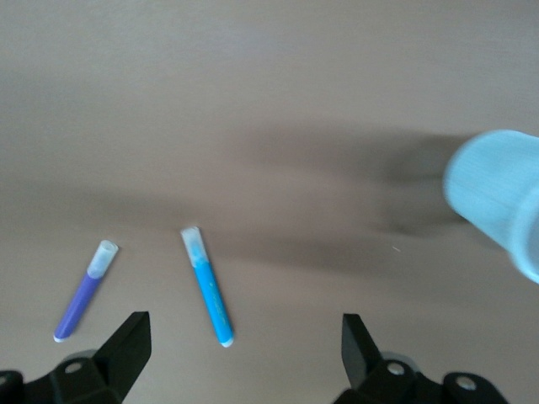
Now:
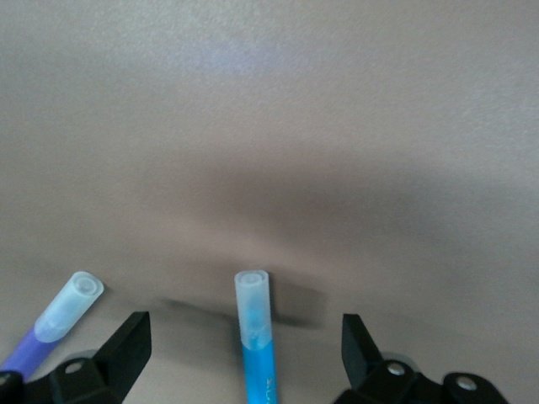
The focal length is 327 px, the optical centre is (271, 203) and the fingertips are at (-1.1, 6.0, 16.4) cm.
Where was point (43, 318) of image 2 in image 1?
[90, 266]
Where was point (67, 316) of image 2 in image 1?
[103, 263]
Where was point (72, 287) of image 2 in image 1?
[102, 248]
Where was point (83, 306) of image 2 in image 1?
[110, 257]
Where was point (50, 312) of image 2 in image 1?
[94, 262]
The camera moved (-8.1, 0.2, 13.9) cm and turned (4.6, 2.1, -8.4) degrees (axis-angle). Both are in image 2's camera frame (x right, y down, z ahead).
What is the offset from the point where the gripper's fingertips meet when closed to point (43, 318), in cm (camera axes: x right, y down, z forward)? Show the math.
In image 1: (90, 266)
Lens distortion: small
Without the rotation = (90, 266) rotated by (-4.6, -2.1, 8.4) degrees = (61, 266)
Shift in y = 266 - 318 = -52 px
Pixels from centre = 266 - 203 = 63 px
Depth = (focal length * move down - pixels from centre * move ahead) / shift = (327 * 0.2 - 63 * 13.9) / (-52) = (65.4 - 875.7) / (-52) = -810.3 / (-52) = 15.6 cm
Right of the camera ~ -11.0 cm
Down from the camera ~ 5.6 cm
From the fingertips = (right, down, depth) - fingertips = (-11.0, 5.6, 15.6) - (-1.1, 6.0, 16.4) = (-9.9, -0.4, -0.8) cm
Between the fingers? no
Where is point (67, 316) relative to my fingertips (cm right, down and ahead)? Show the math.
In image 1: (103, 263)
Lens distortion: small
Without the rotation = (103, 263) rotated by (-4.6, -2.1, 8.4) degrees = (76, 265)
Shift in y = 265 - 316 = -51 px
Pixels from centre = 265 - 203 = 62 px
Depth = (focal length * move down - pixels from centre * move ahead) / shift = (327 * 0.2 - 62 * 13.9) / (-51) = (65.4 - 861.8) / (-51) = -796.4 / (-51) = 15.6 cm
Right of the camera = (x - centre x) * depth / focal length = (67 - 271) * 15.6 / 327 = -9.7 cm
Down from the camera = (y - centre y) * depth / focal length = (316 - 203) * 15.6 / 327 = 5.4 cm
From the fingertips = (right, down, depth) - fingertips = (-9.7, 5.4, 15.6) - (-1.1, 6.0, 16.4) = (-8.6, -0.6, -0.8) cm
Between the fingers? no
